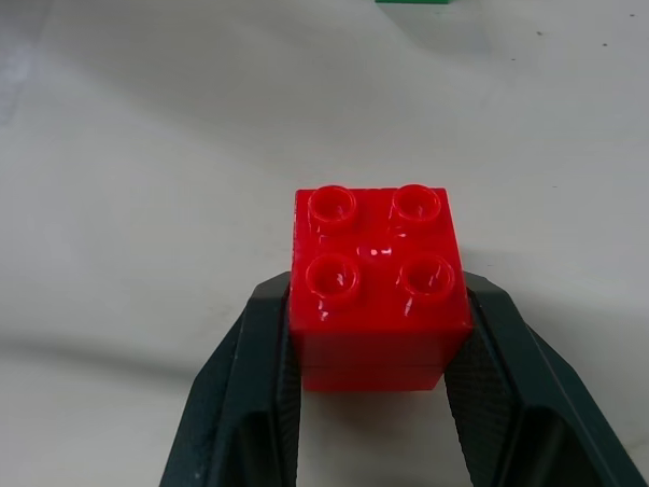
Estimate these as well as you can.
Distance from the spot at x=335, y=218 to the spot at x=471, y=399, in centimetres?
3.9 cm
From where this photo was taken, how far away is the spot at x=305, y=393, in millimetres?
94 mm
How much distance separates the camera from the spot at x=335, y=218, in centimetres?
8.0 cm
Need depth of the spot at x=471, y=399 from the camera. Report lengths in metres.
0.072 m
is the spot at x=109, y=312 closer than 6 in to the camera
yep
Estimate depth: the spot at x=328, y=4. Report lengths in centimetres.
16.5 cm
